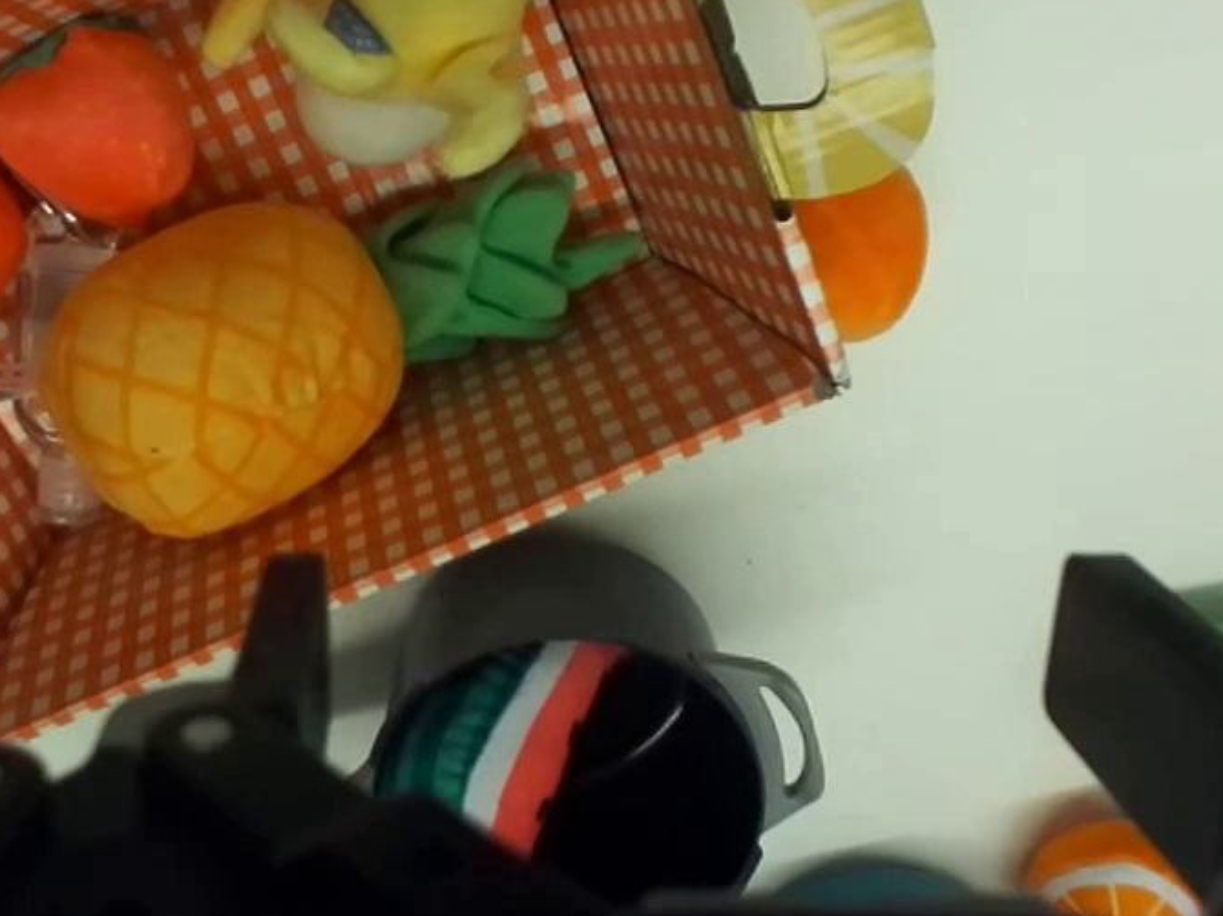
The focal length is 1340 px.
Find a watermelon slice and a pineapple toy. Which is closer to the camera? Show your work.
Watermelon slice: at (506, 732), depth: about 36.8 cm
Pineapple toy: at (232, 364), depth: about 32.8 cm
Compare the depths: 32.8 < 36.8
Closer to the camera: pineapple toy
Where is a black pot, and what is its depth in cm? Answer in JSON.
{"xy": [550, 592], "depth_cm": 39.5}
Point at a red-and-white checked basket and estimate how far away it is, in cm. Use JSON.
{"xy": [636, 385], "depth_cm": 35.1}
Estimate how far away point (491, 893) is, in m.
0.09
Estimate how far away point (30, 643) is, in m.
0.38
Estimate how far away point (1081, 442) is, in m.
0.44
